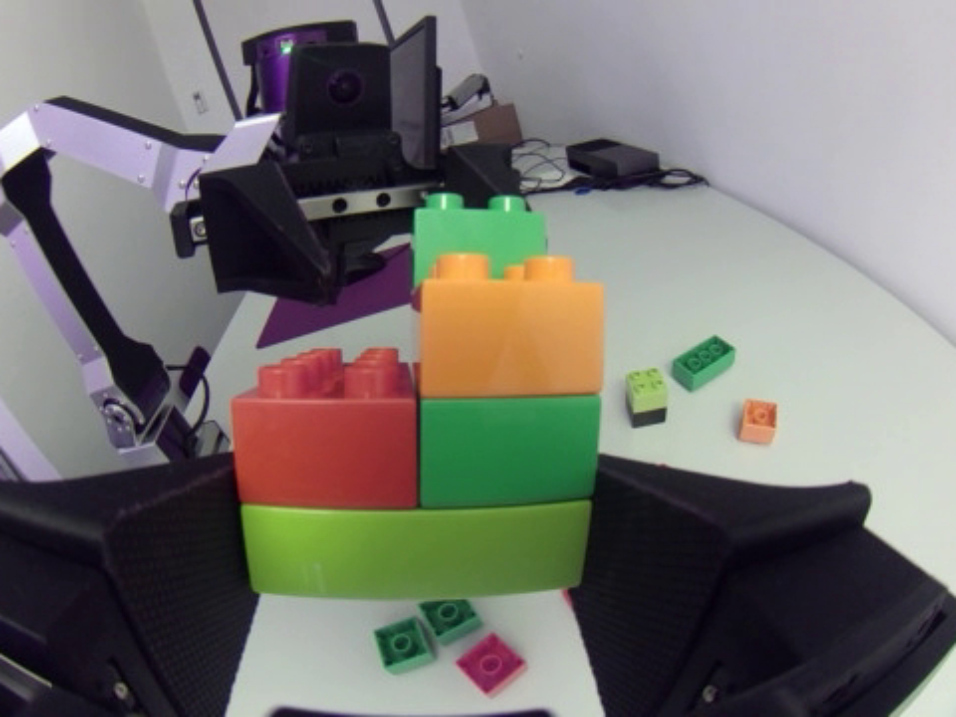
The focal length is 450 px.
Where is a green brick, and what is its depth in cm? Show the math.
Pixel: (488, 228)
Edges: (410, 242), (545, 224)
Apparent size = sqrt((545 - 410)**2 + (242 - 224)**2) = 136 px
True size ~ 3.5 cm
Depth = focal length * true size / apparent size = 450 * 3.5 / 136 = 11.6 cm
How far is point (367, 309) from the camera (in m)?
0.699
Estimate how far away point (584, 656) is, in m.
0.219
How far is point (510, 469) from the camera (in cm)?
8.1
